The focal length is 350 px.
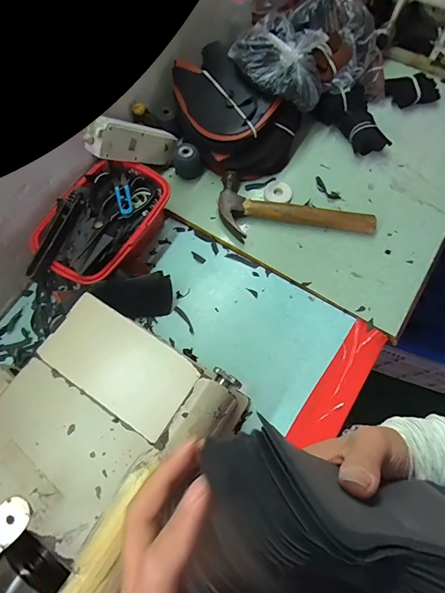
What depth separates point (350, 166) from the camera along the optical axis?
0.650 m

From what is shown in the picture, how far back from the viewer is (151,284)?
53.8 cm

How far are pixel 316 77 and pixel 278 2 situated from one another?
0.921 ft

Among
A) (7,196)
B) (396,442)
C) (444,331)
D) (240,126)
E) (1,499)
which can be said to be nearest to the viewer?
(396,442)

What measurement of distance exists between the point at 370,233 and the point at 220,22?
53.7 centimetres

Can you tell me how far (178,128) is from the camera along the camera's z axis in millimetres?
639

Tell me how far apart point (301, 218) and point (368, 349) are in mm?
240

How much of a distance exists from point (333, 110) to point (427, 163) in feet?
0.674

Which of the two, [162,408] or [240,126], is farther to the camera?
[240,126]

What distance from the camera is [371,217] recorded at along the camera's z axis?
58.5cm

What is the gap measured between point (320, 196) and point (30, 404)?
21.80 inches

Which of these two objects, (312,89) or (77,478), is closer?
(77,478)

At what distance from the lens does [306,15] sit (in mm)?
666

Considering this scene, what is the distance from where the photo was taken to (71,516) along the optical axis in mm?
342

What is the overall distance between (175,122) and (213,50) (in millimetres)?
135

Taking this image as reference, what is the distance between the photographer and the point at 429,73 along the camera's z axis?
781mm

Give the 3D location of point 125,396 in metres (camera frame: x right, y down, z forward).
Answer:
(-0.107, 0.109, 0.381)

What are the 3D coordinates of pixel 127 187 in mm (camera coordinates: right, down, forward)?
(-151, -174, 552)

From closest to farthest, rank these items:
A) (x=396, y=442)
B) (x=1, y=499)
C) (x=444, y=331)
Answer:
(x=396, y=442) → (x=1, y=499) → (x=444, y=331)

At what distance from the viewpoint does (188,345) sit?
1.788 feet

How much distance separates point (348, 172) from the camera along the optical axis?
0.646m

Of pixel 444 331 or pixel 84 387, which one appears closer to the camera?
pixel 84 387

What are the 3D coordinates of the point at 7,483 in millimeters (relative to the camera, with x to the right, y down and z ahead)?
(-221, 192, 356)
